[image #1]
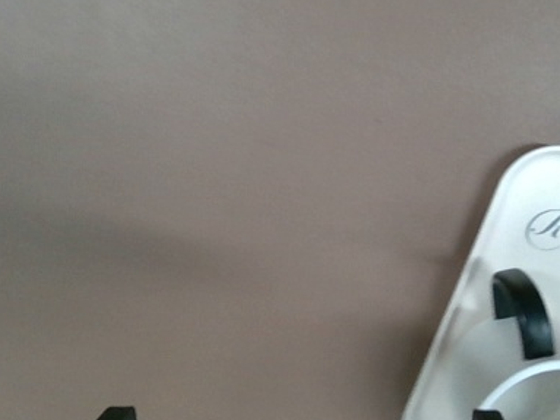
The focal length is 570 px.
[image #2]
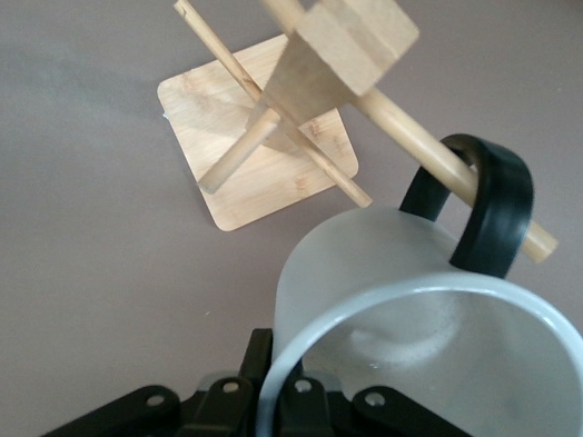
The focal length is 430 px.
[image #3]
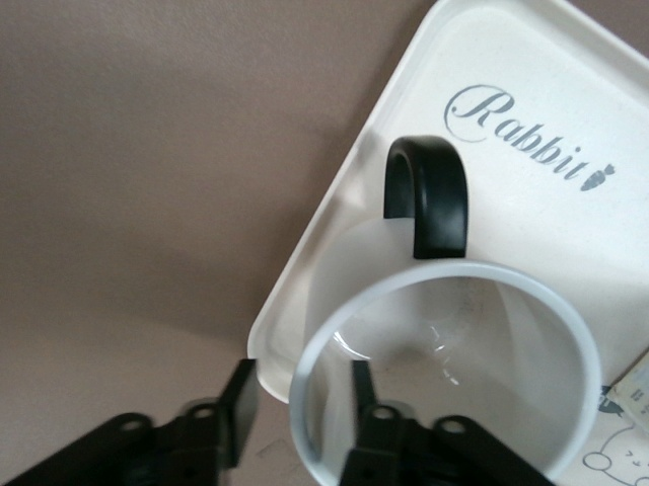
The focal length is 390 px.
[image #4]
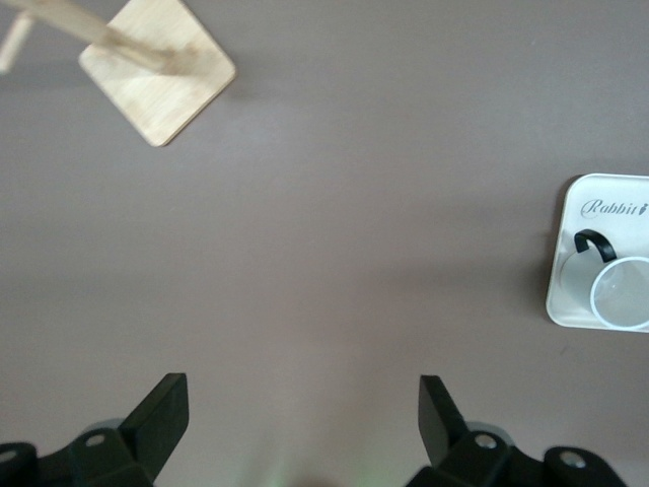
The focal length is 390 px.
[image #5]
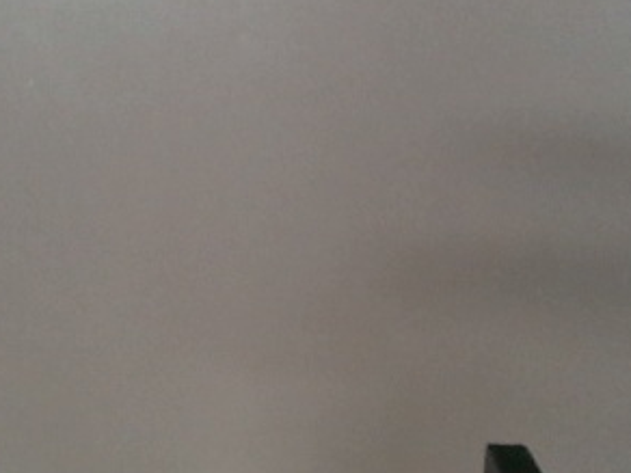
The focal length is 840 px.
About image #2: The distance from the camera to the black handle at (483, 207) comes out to 0.106 metres.
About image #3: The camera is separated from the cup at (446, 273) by 0.108 metres.
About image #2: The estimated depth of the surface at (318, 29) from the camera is 0.111 metres.
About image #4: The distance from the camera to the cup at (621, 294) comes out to 0.561 metres.
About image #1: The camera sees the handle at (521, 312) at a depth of 0.269 metres.
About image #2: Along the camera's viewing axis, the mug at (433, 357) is 0.186 metres out.
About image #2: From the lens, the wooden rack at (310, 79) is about 0.135 metres away.
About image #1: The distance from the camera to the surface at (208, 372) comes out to 0.371 metres.
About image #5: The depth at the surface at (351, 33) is 0.604 metres.
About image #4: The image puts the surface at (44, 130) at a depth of 0.572 metres.
